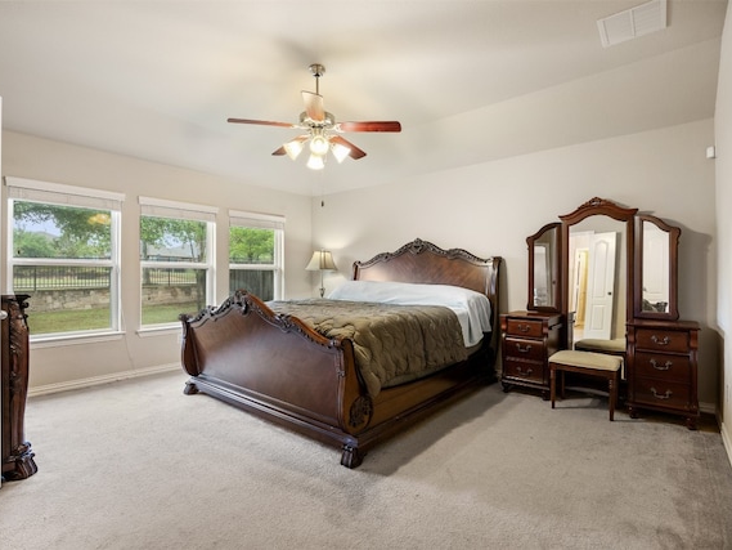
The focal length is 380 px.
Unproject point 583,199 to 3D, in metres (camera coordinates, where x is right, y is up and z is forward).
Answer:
(2.20, 0.77, 3.75)

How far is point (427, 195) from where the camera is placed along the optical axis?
490 cm

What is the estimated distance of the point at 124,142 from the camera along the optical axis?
402 cm

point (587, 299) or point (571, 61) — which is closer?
point (571, 61)

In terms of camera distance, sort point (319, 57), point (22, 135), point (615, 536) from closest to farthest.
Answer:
1. point (615, 536)
2. point (319, 57)
3. point (22, 135)

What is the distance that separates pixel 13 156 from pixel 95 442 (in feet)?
9.12

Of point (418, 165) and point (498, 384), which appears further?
point (418, 165)

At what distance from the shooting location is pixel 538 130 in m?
3.74

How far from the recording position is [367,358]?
2.40 metres

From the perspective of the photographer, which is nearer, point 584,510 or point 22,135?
point 584,510

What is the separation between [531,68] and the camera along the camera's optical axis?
116 inches

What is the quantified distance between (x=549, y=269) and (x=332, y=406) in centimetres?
271

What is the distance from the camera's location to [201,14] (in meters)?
2.40

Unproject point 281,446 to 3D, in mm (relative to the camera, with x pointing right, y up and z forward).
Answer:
(-581, -1176, 2602)

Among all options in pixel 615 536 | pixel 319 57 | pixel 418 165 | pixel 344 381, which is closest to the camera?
pixel 615 536

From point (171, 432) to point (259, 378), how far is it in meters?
0.72

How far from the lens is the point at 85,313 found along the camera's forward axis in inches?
162

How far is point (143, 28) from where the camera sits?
256 cm

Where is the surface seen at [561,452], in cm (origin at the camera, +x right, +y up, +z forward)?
(130, -117, 246)

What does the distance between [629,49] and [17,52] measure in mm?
4470

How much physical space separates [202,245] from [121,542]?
384cm

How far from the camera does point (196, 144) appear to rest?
436 centimetres

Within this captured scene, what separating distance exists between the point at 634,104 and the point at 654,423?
8.70ft
